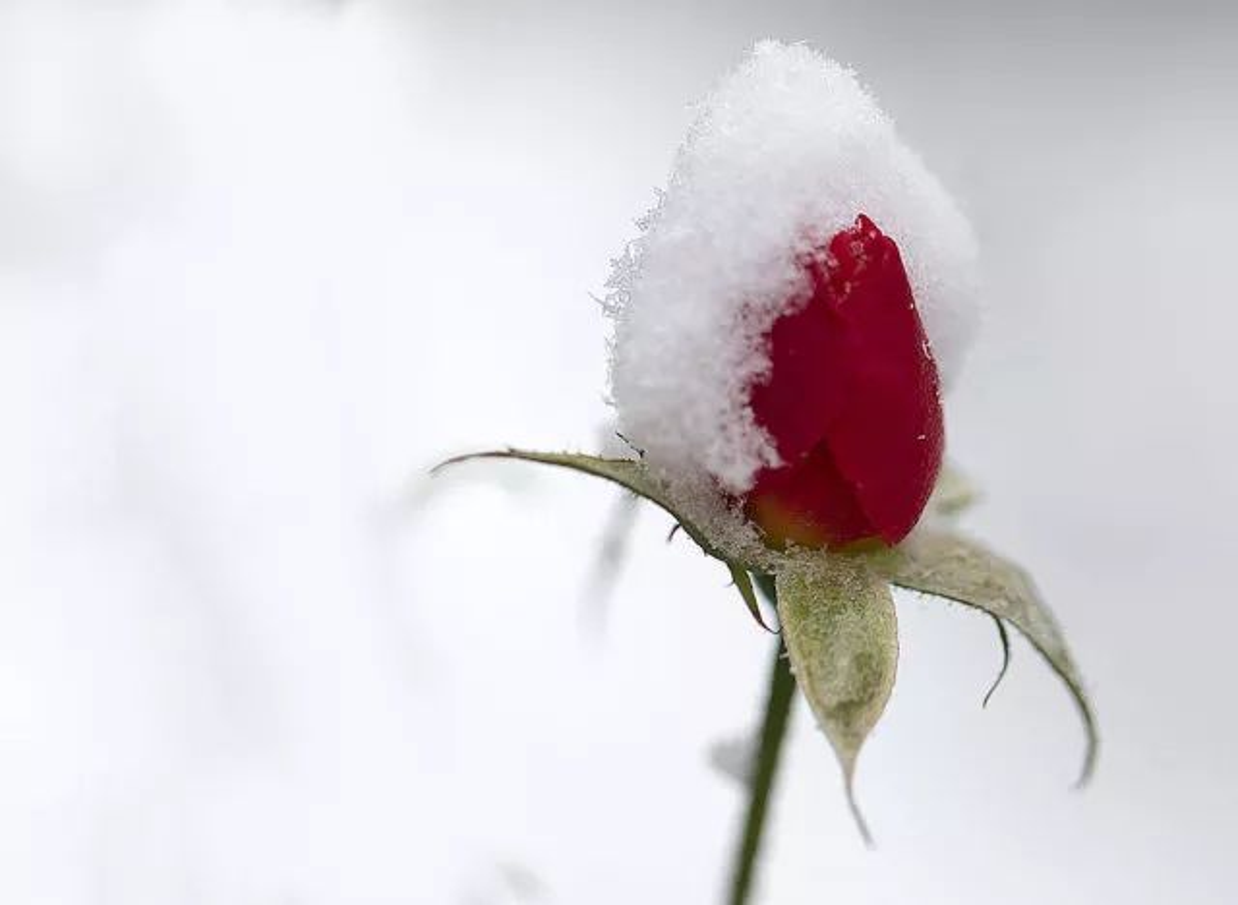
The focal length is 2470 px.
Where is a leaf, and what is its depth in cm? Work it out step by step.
Pixel: (639, 488)
Endpoints: (457, 457), (766, 627)
Apparent span = √((766 - 457)² + (627 - 457)²) = 353 px
True span ≈ 2.5 cm
Distance from the camera = focal length × true span / apparent span = 2470 × 2.5 / 353 = 17.5 cm
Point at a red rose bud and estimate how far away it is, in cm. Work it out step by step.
Pixel: (850, 401)
Endpoints: (834, 544), (865, 219)
Apparent span = √((865 - 834)² + (544 - 219)²) = 326 px
True span ≈ 2.3 cm
Distance from the camera = focal length × true span / apparent span = 2470 × 2.3 / 326 = 17.4 cm
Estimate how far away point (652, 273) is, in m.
0.17
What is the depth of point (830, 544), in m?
0.18
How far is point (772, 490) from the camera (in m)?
0.17
